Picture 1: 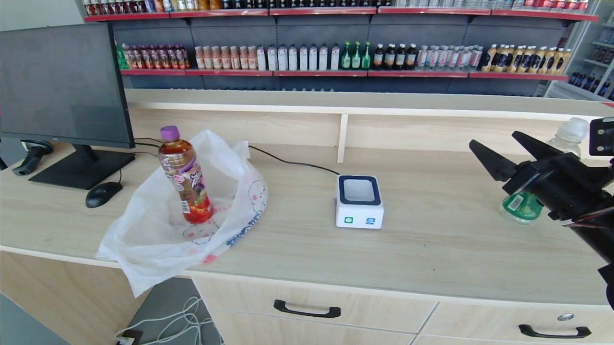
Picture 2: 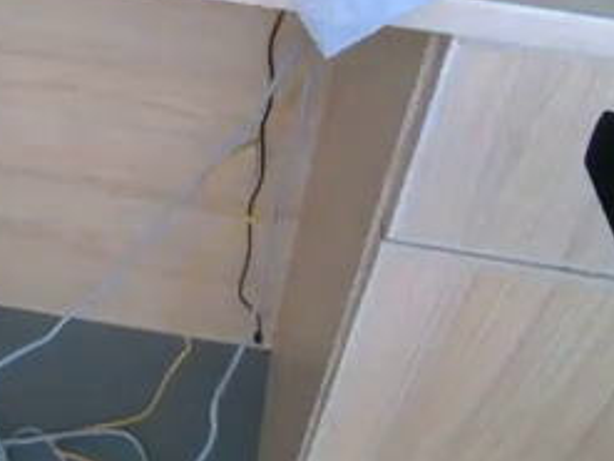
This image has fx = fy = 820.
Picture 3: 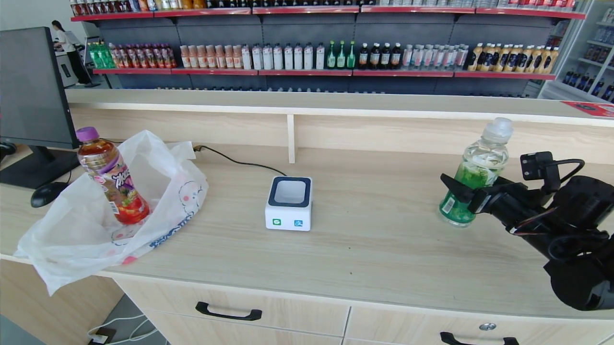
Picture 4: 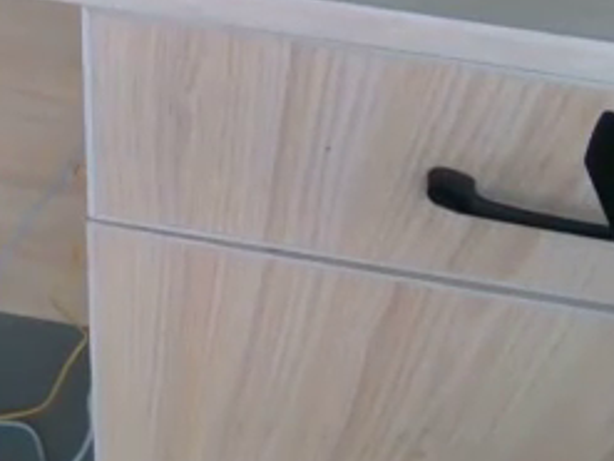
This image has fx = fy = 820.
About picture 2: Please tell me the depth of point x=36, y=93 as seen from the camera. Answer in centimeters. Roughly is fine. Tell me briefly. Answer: Looks like 95 cm.
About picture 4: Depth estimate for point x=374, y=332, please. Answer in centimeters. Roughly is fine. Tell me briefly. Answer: Approximately 46 cm.
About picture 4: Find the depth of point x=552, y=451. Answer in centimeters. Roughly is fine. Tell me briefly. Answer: Approximately 53 cm.
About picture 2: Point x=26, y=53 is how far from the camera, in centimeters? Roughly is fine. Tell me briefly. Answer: Close to 91 cm.
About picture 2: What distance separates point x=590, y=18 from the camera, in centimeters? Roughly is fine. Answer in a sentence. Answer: I'd say 33 cm.
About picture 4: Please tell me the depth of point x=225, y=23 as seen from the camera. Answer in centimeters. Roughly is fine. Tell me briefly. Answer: 32 cm.
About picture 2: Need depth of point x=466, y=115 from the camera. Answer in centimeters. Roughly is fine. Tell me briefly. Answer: 37 cm or so.
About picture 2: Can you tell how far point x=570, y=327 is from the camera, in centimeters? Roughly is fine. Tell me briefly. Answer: 48 cm or so.
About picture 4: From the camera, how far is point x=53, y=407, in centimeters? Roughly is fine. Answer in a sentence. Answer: It's roughly 115 cm from the lens.
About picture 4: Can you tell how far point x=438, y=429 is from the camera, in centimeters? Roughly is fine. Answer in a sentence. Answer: It's about 52 cm away.
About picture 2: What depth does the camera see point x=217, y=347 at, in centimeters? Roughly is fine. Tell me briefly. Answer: 124 cm.
